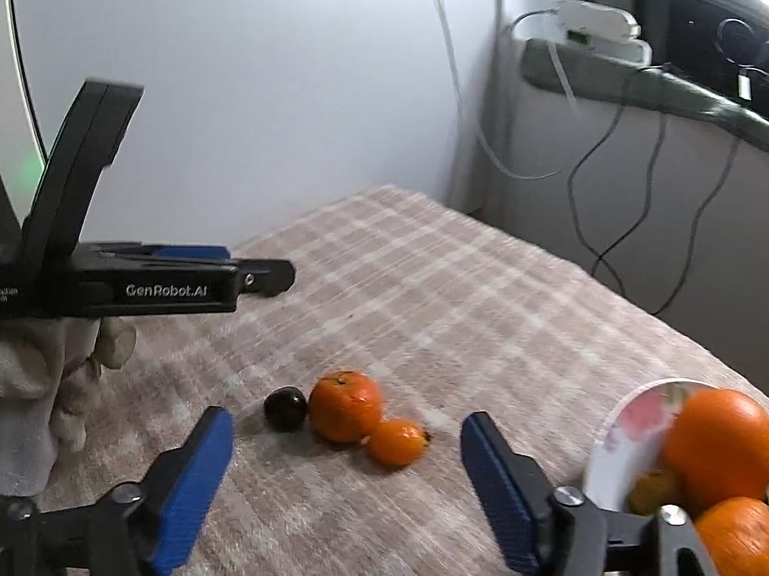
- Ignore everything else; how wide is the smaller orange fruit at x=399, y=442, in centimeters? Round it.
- ~3 centimetres.
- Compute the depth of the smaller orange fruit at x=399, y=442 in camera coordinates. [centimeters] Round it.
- ~19 centimetres.
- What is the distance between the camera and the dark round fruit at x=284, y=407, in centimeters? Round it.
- ~21 centimetres.
